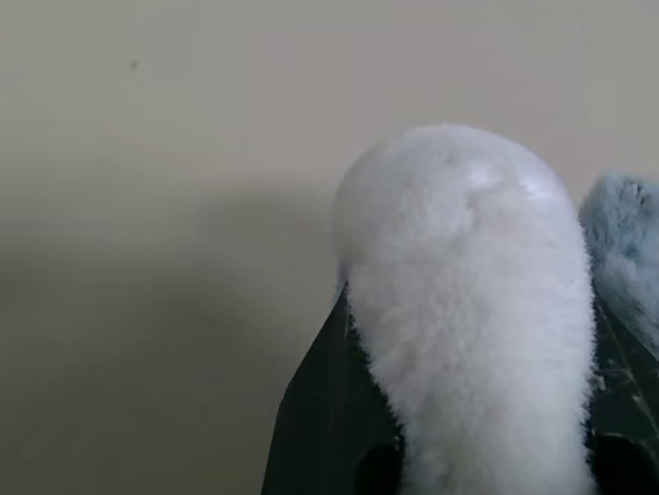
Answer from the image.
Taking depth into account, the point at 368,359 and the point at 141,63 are 5.9 inches apart.
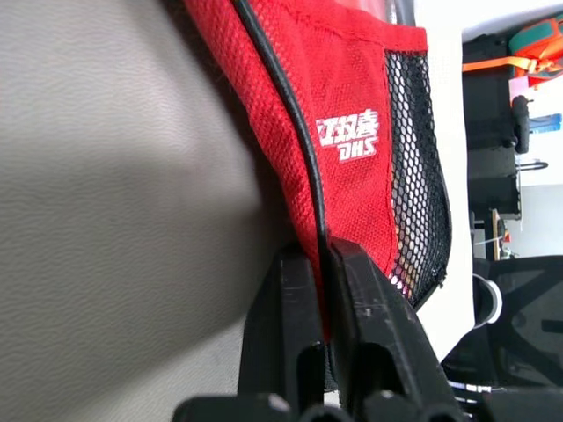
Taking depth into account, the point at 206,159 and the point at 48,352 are 2.0 inches apart.
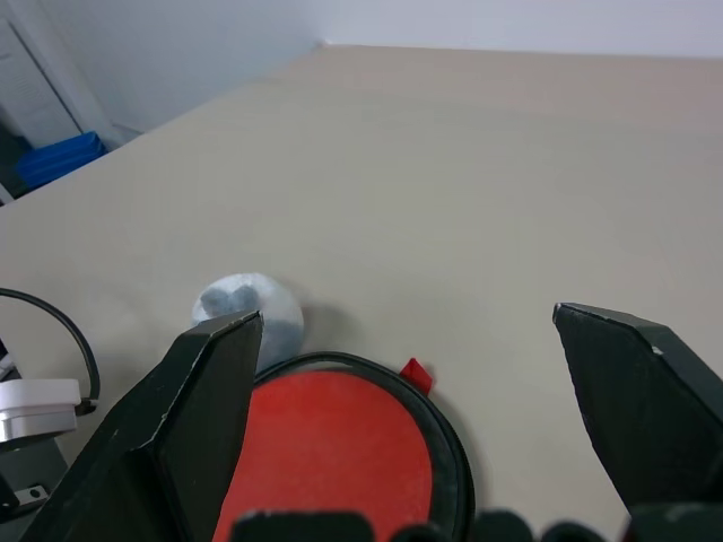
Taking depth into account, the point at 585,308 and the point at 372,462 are 7.2 inches apart.
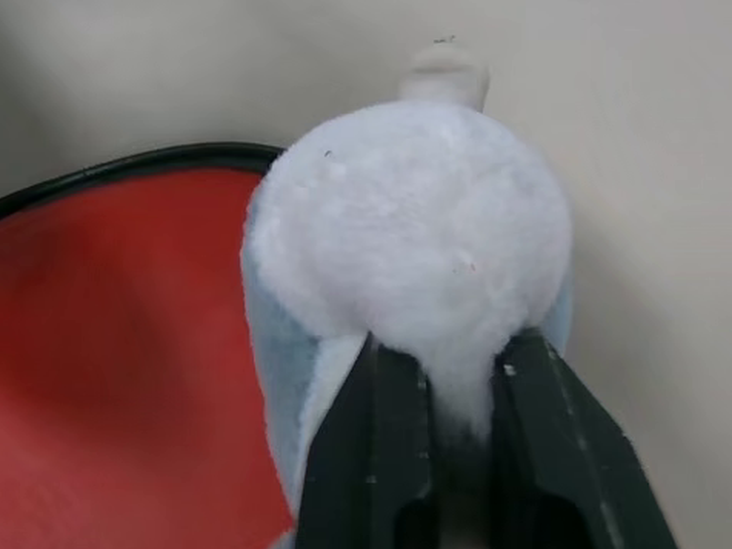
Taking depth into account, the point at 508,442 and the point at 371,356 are 0.8 inches apart.
